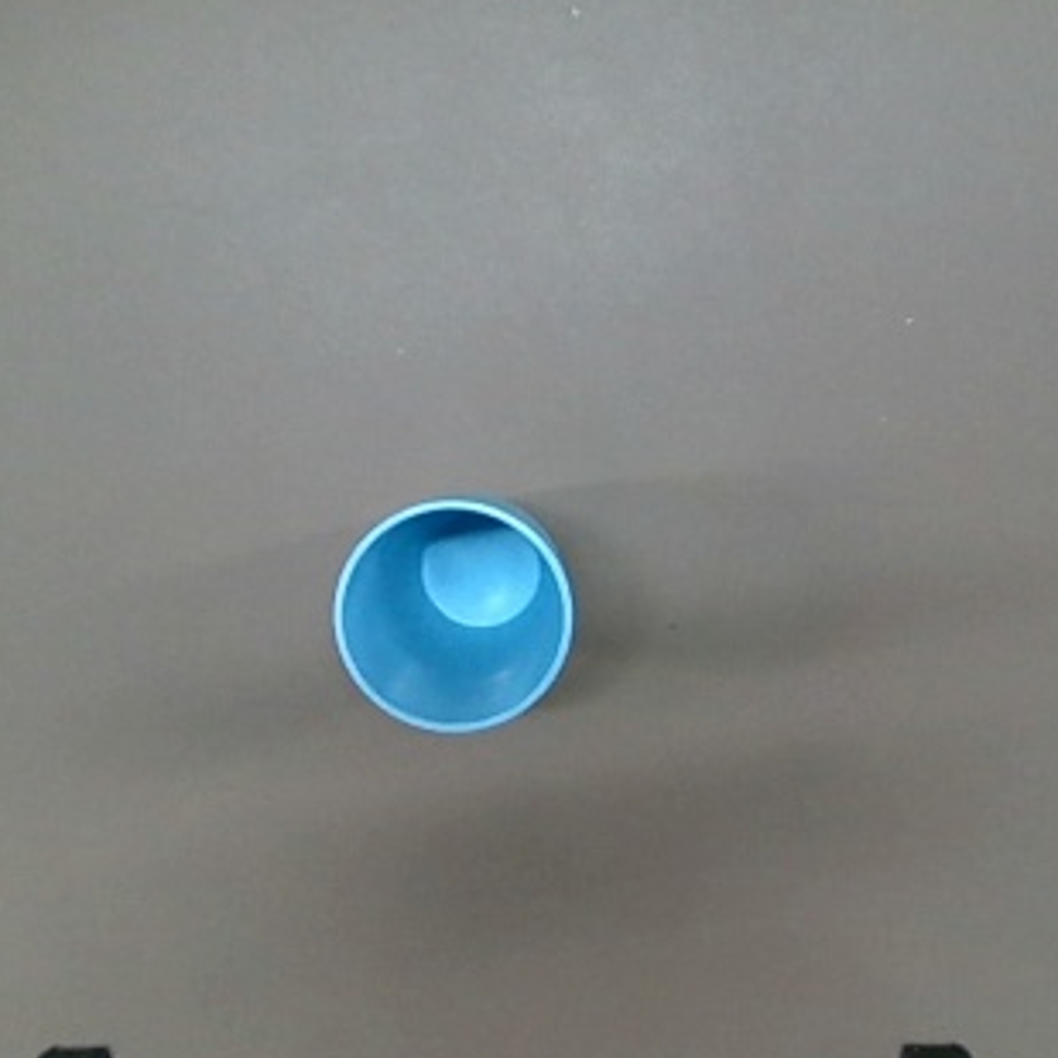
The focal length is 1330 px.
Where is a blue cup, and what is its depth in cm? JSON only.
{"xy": [453, 600], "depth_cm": 54.2}
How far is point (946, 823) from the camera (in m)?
0.572
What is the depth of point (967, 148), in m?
0.519
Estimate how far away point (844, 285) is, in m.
0.529
